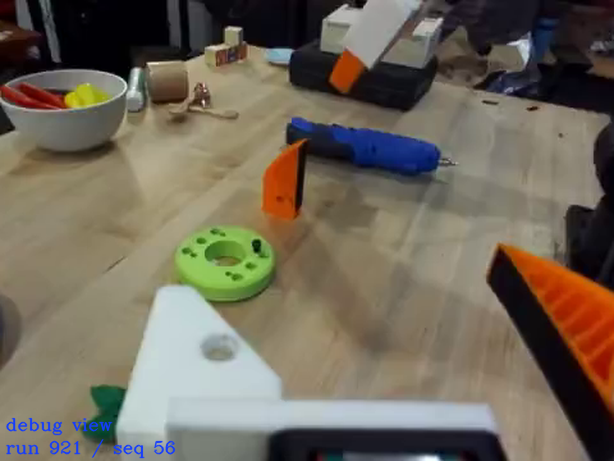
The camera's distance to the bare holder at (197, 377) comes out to 12.1 centimetres.
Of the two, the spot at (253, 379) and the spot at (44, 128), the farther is the spot at (44, 128).
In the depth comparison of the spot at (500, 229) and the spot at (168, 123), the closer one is the spot at (500, 229).
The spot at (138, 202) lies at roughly 50.3 centimetres from the camera.
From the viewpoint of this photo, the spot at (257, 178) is 56.9 centimetres away.
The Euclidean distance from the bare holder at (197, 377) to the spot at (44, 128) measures 52.4 centimetres.
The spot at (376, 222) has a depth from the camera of 51.1 centimetres.
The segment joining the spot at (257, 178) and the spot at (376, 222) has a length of 15.7 centimetres.
